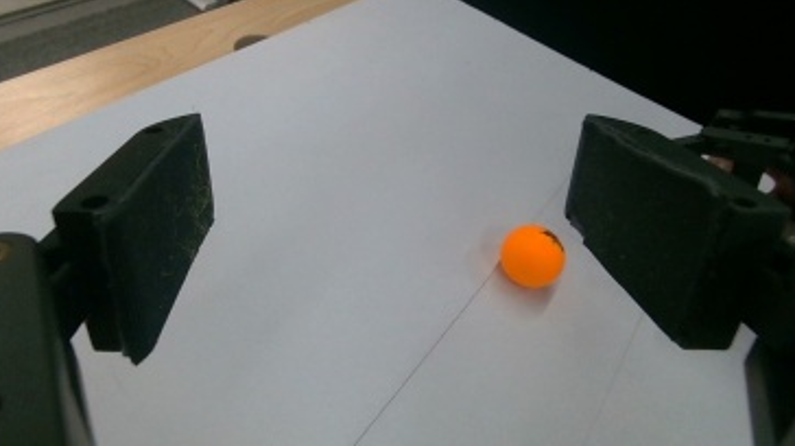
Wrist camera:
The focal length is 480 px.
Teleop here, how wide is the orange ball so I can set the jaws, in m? 0.038
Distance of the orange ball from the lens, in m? 0.294
